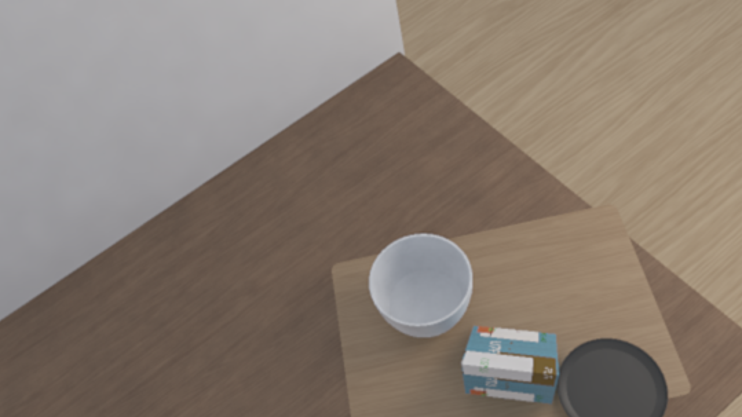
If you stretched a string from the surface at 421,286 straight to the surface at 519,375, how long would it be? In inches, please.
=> 9.6 inches
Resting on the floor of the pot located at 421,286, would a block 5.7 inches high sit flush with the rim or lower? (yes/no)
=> no
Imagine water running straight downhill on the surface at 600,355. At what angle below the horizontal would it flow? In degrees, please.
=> 2 deg
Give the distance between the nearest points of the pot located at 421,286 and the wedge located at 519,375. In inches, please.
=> 0.9 inches
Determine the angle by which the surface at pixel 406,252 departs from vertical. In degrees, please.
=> 8 deg
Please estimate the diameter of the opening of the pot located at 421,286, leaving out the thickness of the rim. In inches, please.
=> 5.5 inches
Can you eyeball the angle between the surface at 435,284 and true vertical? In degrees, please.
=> 90 deg
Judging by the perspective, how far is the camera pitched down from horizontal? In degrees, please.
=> 55 deg
